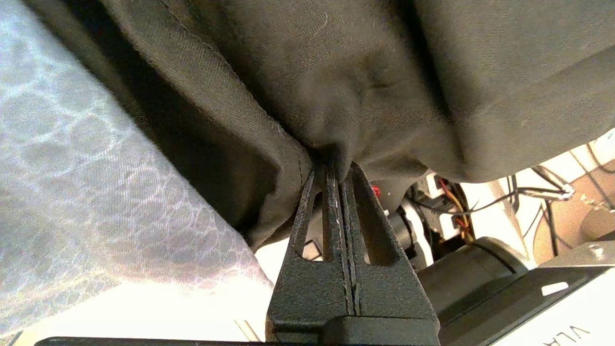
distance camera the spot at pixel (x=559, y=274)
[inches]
Approximately 10.9 in.

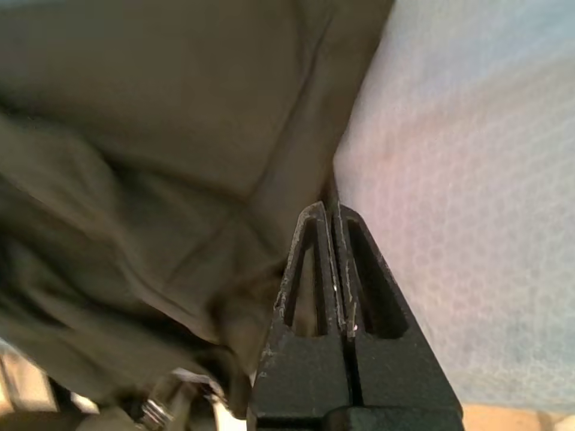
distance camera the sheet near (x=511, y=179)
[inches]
Approximately 7.1 in.

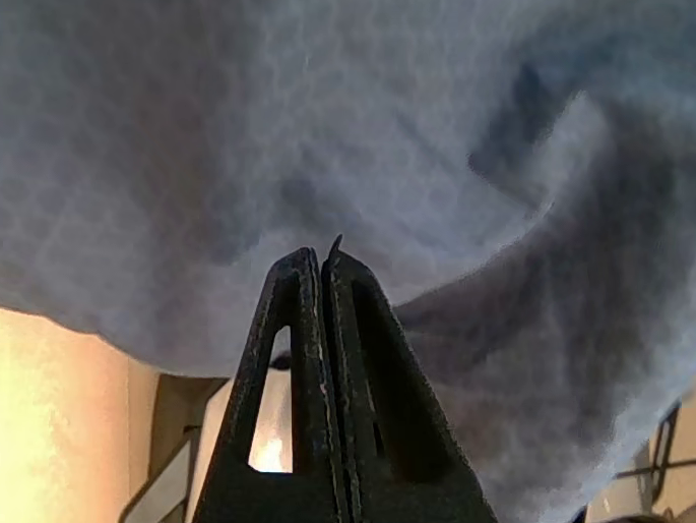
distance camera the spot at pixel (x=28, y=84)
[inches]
Approximately 4.8 in.

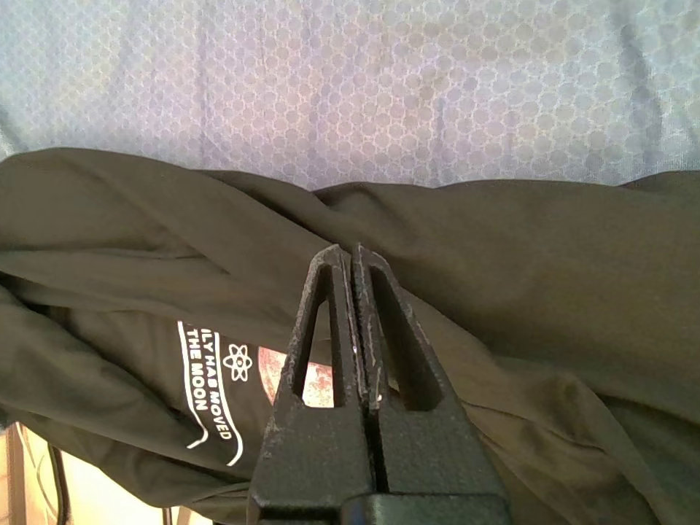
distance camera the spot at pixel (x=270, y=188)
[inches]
Approximately 9.1 in.

